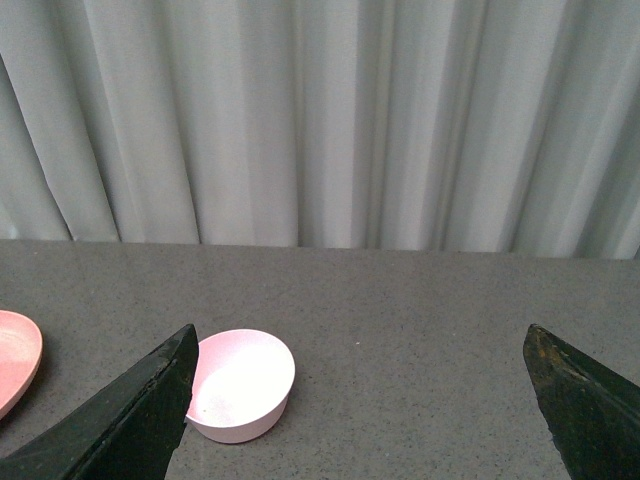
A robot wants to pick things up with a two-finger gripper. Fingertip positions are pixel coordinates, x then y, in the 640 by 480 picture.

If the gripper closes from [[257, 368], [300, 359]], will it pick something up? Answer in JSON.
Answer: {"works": true}

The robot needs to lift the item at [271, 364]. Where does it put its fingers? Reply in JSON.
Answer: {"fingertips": [[271, 381], [303, 375]]}

